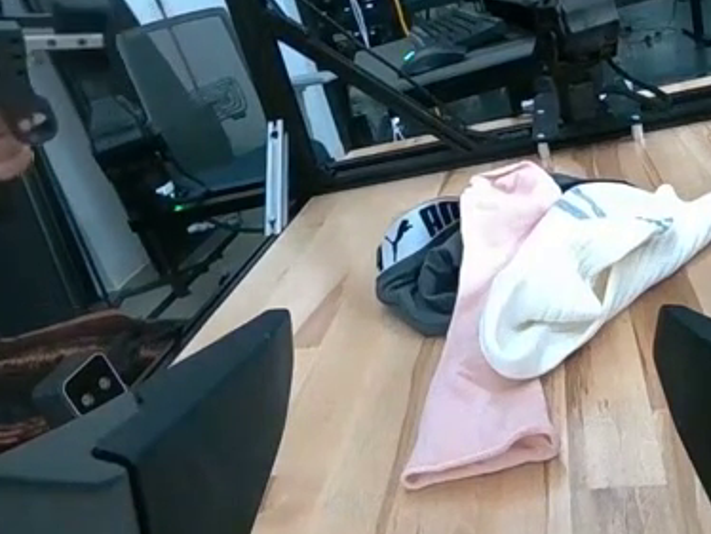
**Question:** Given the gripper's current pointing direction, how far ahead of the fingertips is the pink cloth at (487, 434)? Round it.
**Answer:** 0.17 m.

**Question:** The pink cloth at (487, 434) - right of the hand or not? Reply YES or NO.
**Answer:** YES.

